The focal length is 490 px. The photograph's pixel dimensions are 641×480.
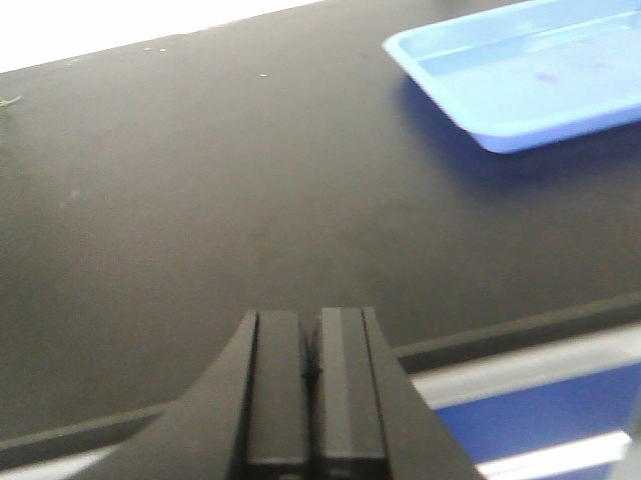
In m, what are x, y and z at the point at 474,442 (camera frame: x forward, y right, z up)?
(0.377, 0.123, -0.170)

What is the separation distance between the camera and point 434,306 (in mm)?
274

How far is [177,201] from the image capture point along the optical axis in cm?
40.7

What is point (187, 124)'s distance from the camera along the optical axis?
1.723ft

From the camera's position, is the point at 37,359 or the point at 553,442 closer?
the point at 37,359

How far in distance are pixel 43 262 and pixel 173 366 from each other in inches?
6.68

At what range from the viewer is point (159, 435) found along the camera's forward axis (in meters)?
0.070

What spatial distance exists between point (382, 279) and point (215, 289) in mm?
105

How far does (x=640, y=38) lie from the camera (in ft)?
1.577

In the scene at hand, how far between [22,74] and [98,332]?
0.641m

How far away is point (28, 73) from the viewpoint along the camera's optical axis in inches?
30.24

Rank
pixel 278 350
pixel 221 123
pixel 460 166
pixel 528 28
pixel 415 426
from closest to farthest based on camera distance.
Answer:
pixel 415 426
pixel 278 350
pixel 460 166
pixel 221 123
pixel 528 28

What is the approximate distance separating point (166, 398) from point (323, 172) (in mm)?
213

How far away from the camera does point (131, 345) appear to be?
0.952 ft

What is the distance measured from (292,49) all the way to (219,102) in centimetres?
15.7

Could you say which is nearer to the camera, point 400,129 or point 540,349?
point 540,349

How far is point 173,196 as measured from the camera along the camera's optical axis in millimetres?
416

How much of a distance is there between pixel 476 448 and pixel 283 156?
0.925 feet

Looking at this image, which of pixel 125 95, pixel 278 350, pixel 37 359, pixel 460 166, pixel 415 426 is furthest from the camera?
pixel 125 95

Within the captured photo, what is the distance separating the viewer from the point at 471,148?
39.0 cm

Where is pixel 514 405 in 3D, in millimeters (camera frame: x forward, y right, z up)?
(353, 144, -133)

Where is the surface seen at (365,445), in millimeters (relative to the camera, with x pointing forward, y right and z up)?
(73, 8, -33)

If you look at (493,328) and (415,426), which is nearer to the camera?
(415,426)
